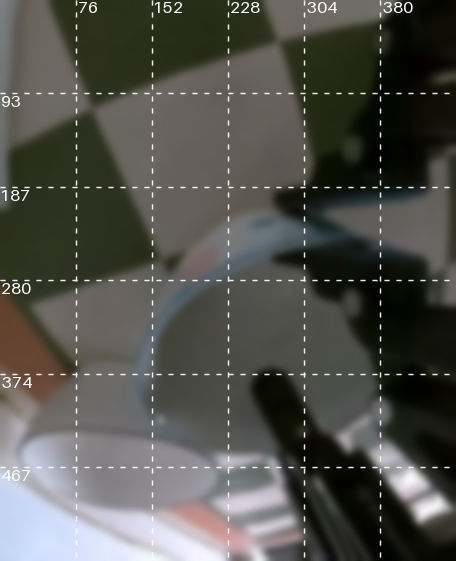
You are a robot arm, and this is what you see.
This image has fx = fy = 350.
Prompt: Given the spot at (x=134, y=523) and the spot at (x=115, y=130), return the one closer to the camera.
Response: the spot at (x=115, y=130)

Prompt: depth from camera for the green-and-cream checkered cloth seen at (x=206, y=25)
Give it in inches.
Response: 4.3 inches

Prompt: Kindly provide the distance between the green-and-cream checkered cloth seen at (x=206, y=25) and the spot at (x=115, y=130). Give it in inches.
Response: 2.2 inches

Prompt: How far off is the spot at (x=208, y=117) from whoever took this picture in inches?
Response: 5.1 inches

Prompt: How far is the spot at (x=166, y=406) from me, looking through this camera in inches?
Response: 5.6 inches

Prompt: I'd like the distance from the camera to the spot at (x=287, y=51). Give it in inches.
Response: 4.6 inches

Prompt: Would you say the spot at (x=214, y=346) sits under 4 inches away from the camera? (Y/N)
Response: N

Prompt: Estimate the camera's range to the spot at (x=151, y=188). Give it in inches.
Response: 5.6 inches

